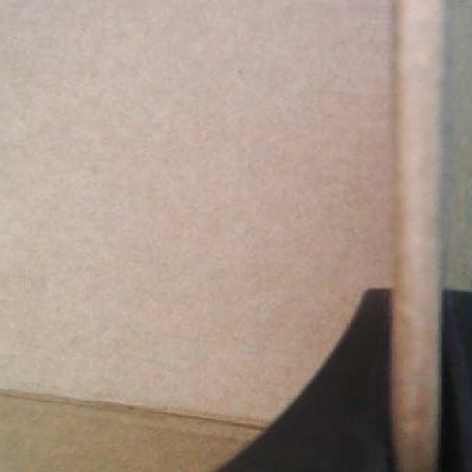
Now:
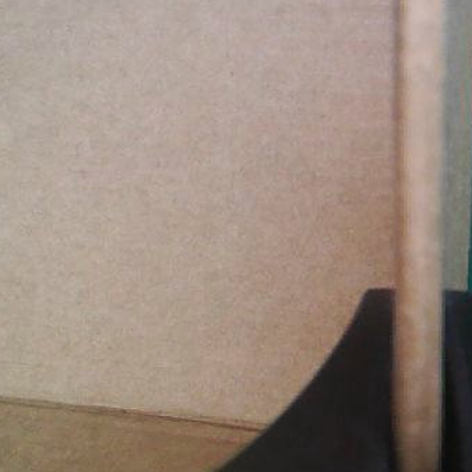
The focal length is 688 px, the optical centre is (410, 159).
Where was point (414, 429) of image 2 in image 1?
moved
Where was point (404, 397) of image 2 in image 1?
moved
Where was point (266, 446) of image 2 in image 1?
on the gripper
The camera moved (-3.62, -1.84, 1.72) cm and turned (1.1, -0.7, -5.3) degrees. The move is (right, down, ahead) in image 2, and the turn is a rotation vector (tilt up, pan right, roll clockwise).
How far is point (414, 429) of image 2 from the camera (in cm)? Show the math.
Match in image 1: it moved, so can't triangulate
Depth ≈ 9.1 cm
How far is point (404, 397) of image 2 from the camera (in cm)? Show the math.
Match in image 1: it moved, so can't triangulate
Depth ≈ 9.0 cm
